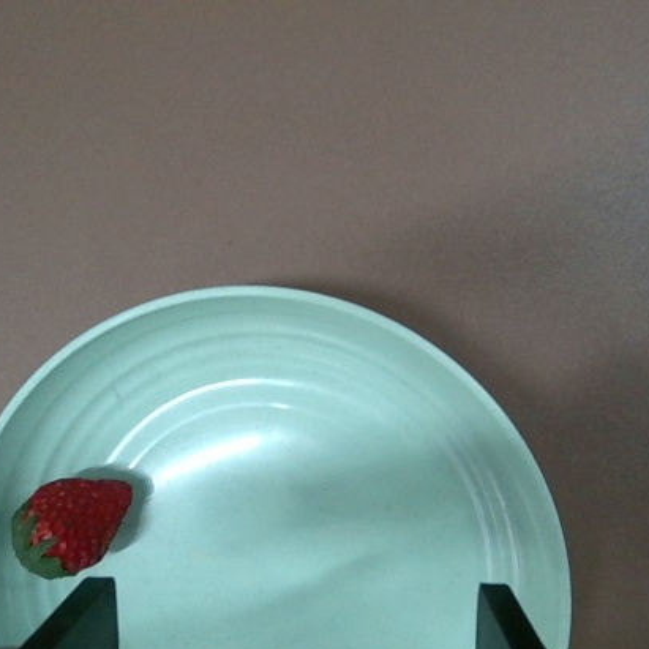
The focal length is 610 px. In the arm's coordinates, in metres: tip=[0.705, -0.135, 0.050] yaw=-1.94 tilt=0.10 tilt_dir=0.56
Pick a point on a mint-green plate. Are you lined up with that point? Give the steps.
Mint-green plate: pixel (343, 485)
Where the gripper would land: (318, 560)
Gap right in the image ≈ 0.009 m
Gap up in the image ≈ 0.026 m
Image right, in the arm's axes = (cos(yaw), sin(yaw)) = (cos(-1.94), sin(-1.94)) = (-0.361, -0.933)
Image up, in the arm's axes = (-sin(yaw), cos(yaw)) = (0.933, -0.361)
Move = gap right × image right + gap up × image up = 0.009 × (-0.361, -0.933) + 0.026 × (0.933, -0.361) = (0.021, -0.018) m
Target = tip + move = (0.705, -0.135) + (0.021, -0.018) = (0.726, -0.153) m
Distance to move = √(0.021² + (-0.018)²) = 0.028 m
Lined up (within 0.02 m)? 0.028 ≥ 0.02, so no
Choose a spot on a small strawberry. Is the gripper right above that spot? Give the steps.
Small strawberry: pixel (67, 525)
Where the gripper would land: (318, 560)
Gap right in the image ≈ -0.077 m
Gap up in the image ≈ 0.019 m
Image right, in the arm's axes = (cos(yaw), sin(yaw)) = (cos(-1.94), sin(-1.94)) = (-0.361, -0.933)
Image up, in the arm's axes = (-sin(yaw), cos(yaw)) = (0.933, -0.361)
Move = gap right × image right + gap up × image up = -0.077 × (-0.361, -0.933) + 0.019 × (0.933, -0.361) = (0.046, 0.065) m
Target = tip + move = (0.705, -0.135) + (0.046, 0.065) = (0.751, -0.070) m
Distance to move = √(0.046² + 0.065²) = 0.080 m
Lined up (within 0.02 m)? 0.080 ≥ 0.02, so no
